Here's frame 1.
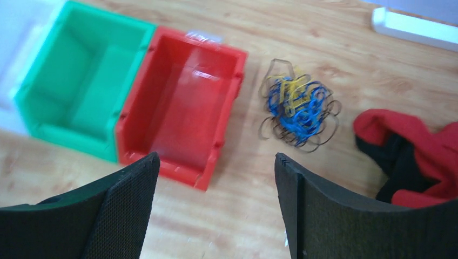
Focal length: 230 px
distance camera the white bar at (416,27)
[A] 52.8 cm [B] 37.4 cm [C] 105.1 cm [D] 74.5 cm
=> B
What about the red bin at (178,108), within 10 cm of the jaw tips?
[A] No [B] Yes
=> A
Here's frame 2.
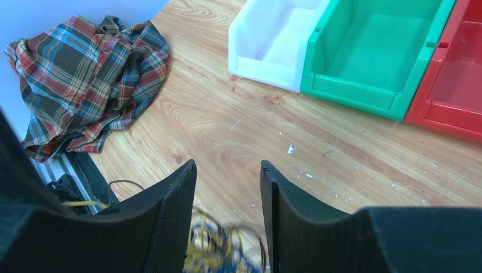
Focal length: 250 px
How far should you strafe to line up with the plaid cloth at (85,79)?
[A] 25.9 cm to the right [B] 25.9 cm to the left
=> B
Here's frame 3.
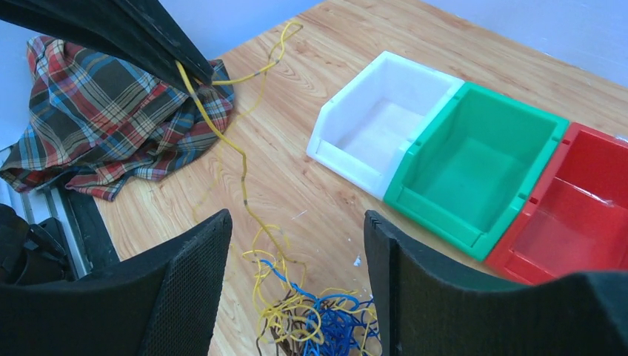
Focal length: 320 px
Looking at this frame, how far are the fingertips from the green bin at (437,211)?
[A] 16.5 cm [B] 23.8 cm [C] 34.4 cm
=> B
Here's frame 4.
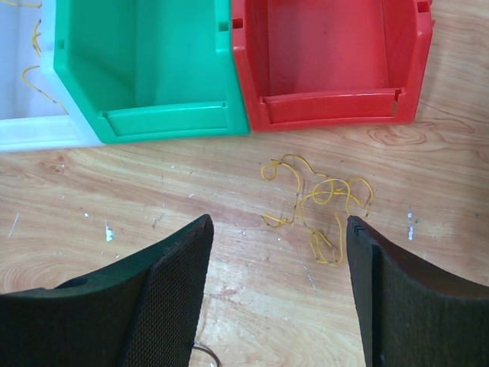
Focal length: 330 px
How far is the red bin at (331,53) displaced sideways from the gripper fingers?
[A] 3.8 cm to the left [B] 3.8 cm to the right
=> B
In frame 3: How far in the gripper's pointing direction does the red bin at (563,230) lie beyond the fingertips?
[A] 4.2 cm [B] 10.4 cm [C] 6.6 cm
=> B
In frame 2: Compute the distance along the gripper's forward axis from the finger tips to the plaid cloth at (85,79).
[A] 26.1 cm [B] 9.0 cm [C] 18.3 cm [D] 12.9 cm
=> A
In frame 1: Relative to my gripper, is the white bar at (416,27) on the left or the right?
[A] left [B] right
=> B
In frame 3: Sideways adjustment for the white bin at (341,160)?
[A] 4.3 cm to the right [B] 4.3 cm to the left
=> A
